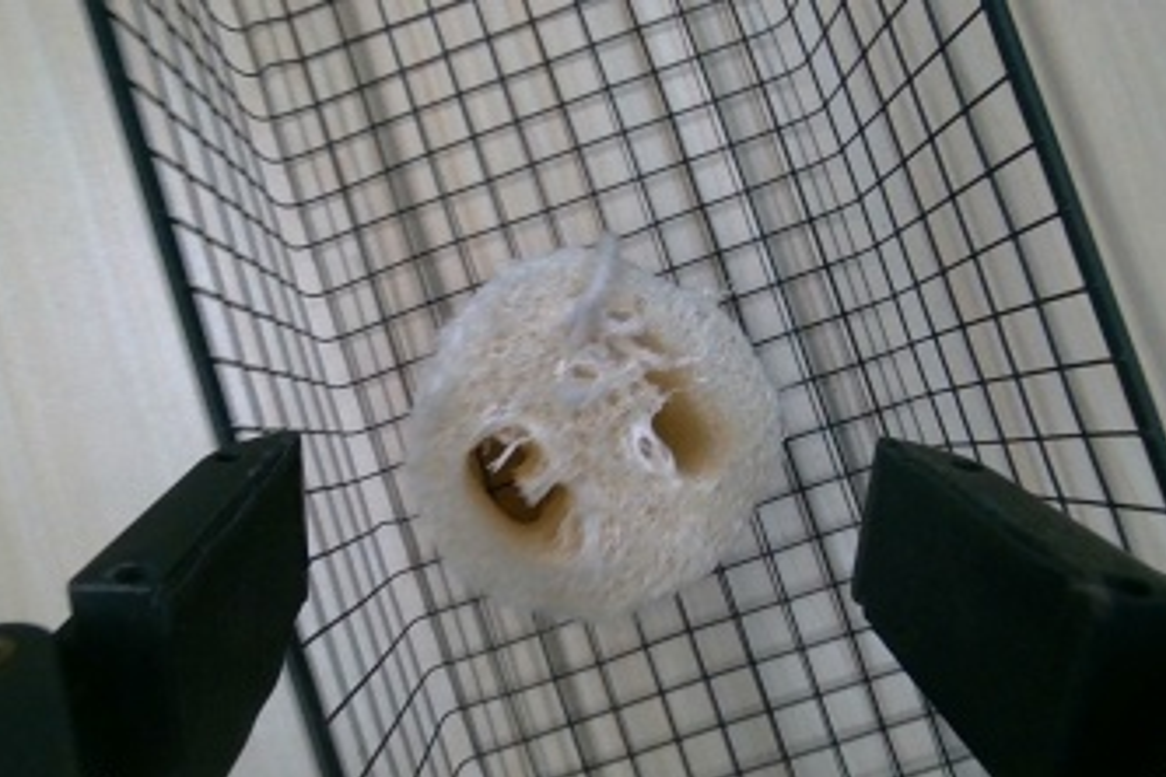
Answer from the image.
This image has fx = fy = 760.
### Teleop here, how wide is the pale loofah sponge so I can set the jaws?
~2.3 in

